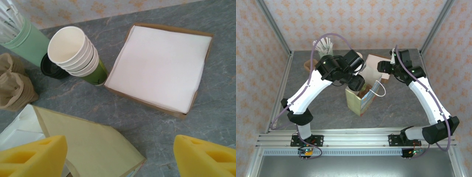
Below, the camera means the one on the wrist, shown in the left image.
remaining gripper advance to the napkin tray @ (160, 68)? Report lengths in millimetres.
About 270 mm.
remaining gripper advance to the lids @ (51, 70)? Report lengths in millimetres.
About 379 mm.
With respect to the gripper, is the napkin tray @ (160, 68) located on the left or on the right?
For the napkin tray @ (160, 68), it's right.
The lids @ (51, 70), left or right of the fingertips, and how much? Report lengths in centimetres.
Estimate: 22.2 cm left.
